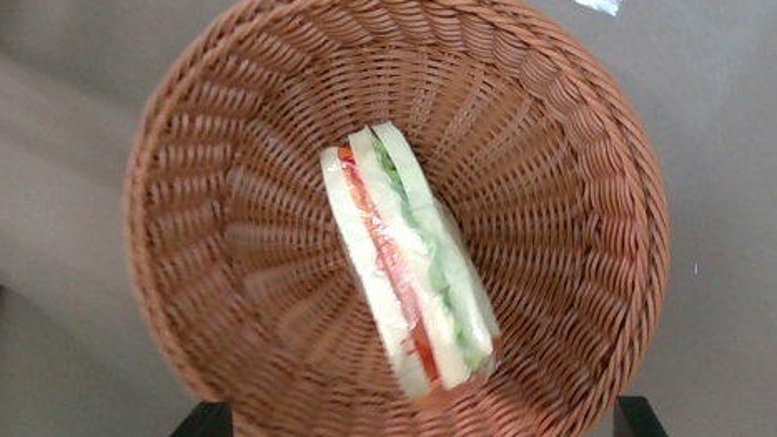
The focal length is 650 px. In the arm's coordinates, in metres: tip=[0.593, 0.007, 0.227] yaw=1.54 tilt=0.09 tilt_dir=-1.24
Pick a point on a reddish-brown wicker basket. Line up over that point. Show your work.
Reddish-brown wicker basket: at (230, 97)
Going straight down, the gripper lands at: (476, 190)
Offset right in the picture ≈ -0.136 m
Offset up in the picture ≈ 0.055 m
Picture right, in the arm's axes = (cos(yaw), sin(yaw)) = (cos(1.54), sin(1.54)) = (0.031, 1.000)
Picture up, in the arm's axes = (-sin(yaw), cos(yaw)) = (-1.000, 0.031)
Move = offset right × picture right + offset up × picture up = -0.136 × (0.031, 1.000) + 0.055 × (-1.000, 0.031) = (-0.059, -0.134) m
Goal = tip + move = (0.593, 0.007) + (-0.059, -0.134) = (0.534, -0.127) m
Length of the move = √((-0.059)² + (-0.134)²) = 0.146 m
Lined up already (within 0.02 m)? 0.146 ≥ 0.02, so no
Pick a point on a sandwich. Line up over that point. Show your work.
Sandwich: at (410, 263)
Going straight down, the gripper lands at: (476, 190)
Offset right in the picture ≈ -0.025 m
Offset up in the picture ≈ -0.017 m
Picture right, in the arm's axes = (cos(yaw), sin(yaw)) = (cos(1.54), sin(1.54)) = (0.031, 1.000)
Picture up, in the arm's axes = (-sin(yaw), cos(yaw)) = (-1.000, 0.031)
Move = offset right × picture right + offset up × picture up = -0.025 × (0.031, 1.000) + (-0.017) × (-1.000, 0.031) = (0.016, -0.026) m
Goal = tip + move = (0.593, 0.007) + (0.016, -0.026) = (0.609, -0.019) m
Length of the move = √(0.016² + (-0.026)²) = 0.031 m
Lined up already (within 0.02 m)? 0.031 ≥ 0.02, so no
